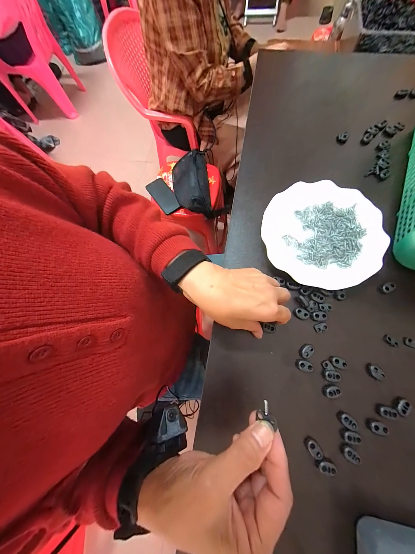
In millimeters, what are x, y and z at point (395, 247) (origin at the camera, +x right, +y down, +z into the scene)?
(286, -44, 283)

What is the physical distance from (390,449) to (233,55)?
1268 millimetres

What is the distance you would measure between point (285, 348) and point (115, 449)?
24.9cm

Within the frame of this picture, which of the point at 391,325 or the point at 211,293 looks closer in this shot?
the point at 211,293

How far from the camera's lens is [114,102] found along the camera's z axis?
1374mm

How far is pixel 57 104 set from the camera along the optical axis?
4.623ft

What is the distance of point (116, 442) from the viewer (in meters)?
0.223

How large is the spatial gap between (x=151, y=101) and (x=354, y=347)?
1194 millimetres

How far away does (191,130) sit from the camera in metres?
0.793

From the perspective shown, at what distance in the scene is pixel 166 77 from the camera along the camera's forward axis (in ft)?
2.243

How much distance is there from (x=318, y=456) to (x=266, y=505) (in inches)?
5.63

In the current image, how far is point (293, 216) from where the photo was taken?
1.057ft

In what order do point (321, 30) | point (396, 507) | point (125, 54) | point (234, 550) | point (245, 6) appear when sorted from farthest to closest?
point (245, 6)
point (321, 30)
point (125, 54)
point (396, 507)
point (234, 550)

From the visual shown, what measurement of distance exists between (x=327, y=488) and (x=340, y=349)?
16.2cm

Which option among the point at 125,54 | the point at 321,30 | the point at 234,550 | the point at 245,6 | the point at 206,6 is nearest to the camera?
the point at 234,550

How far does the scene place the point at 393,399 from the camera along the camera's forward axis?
0.805 ft

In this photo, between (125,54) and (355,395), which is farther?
(125,54)

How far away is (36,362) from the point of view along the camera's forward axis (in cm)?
12.5

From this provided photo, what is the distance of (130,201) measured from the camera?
0.250m

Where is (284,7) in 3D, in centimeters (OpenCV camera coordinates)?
(62.5, -218.8, 151.6)

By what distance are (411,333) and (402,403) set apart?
9.4 cm

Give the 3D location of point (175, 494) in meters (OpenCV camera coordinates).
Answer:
(-0.024, 0.164, 0.141)

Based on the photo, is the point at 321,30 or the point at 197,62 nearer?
the point at 197,62
